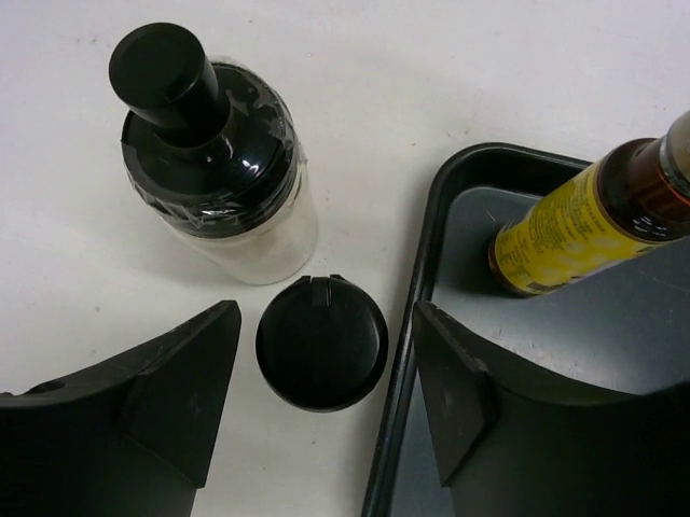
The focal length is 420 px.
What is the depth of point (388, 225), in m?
0.245
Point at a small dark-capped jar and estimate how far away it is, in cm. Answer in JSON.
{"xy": [321, 344], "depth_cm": 12.6}
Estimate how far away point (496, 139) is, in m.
0.257
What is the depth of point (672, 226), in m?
0.129
